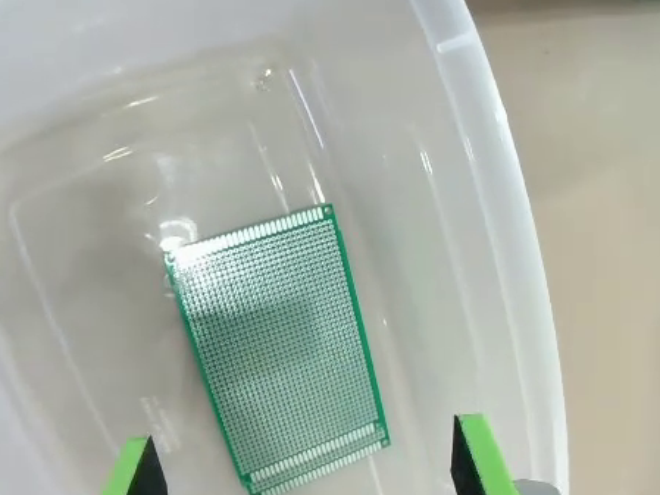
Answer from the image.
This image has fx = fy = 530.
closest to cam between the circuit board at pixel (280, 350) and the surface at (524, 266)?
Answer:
The surface at (524, 266)
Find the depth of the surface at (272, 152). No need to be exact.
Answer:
24 cm
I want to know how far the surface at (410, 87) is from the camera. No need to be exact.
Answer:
18 cm
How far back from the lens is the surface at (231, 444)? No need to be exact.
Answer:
24 cm
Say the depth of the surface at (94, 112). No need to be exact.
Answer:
21 cm
